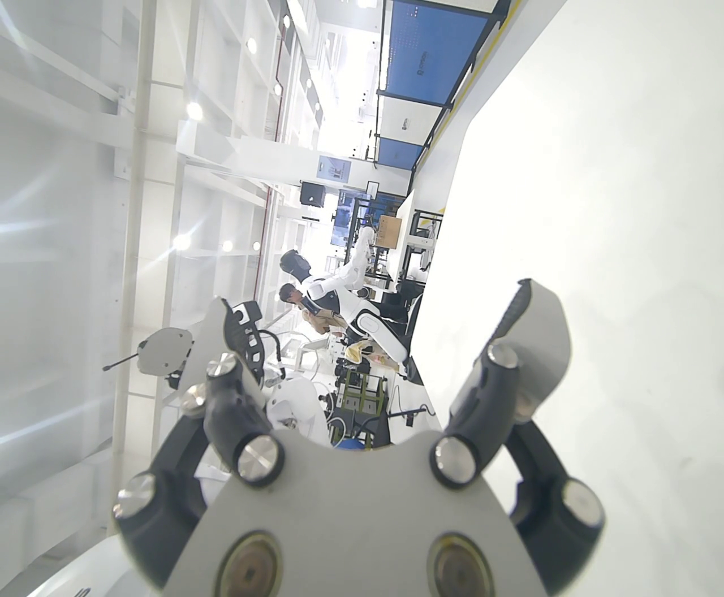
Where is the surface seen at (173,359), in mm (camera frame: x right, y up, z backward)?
(-222, -86, -291)

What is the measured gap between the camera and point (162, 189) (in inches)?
112.32

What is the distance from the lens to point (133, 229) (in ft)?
9.167

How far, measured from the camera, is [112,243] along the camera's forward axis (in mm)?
2760

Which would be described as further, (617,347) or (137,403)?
(137,403)

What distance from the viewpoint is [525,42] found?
1.733 meters

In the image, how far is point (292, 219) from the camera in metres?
5.601

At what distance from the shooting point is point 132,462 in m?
3.192

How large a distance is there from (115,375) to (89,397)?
300 millimetres

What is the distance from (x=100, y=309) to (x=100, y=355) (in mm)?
553

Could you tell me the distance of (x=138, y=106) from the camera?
2.630 metres

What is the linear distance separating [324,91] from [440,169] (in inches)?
126.48

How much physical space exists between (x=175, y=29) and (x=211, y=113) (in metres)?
1.026

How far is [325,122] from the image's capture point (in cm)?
526.9

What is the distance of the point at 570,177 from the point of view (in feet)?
0.772

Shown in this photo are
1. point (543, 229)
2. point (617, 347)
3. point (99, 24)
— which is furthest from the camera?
point (99, 24)

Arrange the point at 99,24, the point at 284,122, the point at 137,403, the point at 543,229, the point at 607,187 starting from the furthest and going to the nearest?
the point at 284,122 > the point at 137,403 > the point at 99,24 > the point at 543,229 > the point at 607,187

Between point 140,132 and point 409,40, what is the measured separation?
9.963ft

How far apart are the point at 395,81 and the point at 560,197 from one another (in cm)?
395.0

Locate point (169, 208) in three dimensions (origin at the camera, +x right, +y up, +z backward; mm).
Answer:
(-2248, 893, -2891)

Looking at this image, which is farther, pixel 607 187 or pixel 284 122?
pixel 284 122

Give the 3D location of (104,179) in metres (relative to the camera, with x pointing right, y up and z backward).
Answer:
(-2.673, 1.092, -2.568)

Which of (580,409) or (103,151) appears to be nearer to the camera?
(580,409)
